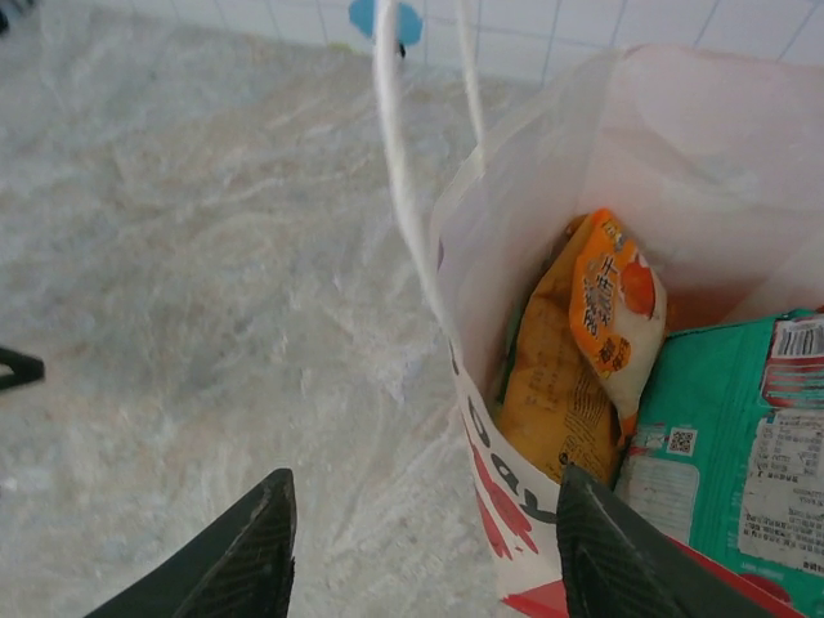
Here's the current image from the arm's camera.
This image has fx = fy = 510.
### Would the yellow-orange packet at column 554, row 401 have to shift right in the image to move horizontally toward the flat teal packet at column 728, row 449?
Yes

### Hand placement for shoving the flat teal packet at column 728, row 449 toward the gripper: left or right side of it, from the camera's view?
Right

